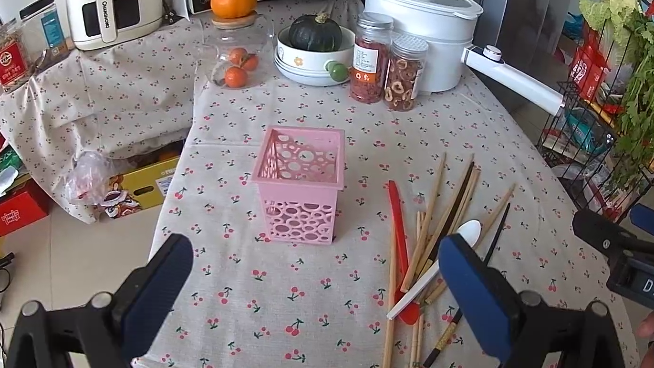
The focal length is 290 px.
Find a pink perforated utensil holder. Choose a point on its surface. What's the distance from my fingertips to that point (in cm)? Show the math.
Where the fingertips would meet: pixel (313, 230), depth ≈ 13.1 cm
Pink perforated utensil holder: pixel (300, 198), depth ≈ 25.0 cm
Ahead = object depth - fingertip depth = 25.0 - 13.1 = 11.9 cm
Right of the fingertips ≈ -1.1 cm
Down from the fingertips ≈ 0.3 cm
Straight-line distance = √(ahead² + right² + down²) = √(11.9² + (-1.1)² + 0.3²) = 12.0 cm
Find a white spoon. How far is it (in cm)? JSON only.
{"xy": [422, 284], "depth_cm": 24.5}
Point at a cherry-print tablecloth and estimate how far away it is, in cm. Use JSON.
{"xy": [288, 330], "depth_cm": 23.1}
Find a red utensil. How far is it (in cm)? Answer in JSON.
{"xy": [399, 235], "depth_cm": 30.1}
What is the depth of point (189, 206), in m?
0.330
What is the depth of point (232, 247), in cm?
29.4
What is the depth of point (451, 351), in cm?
20.7
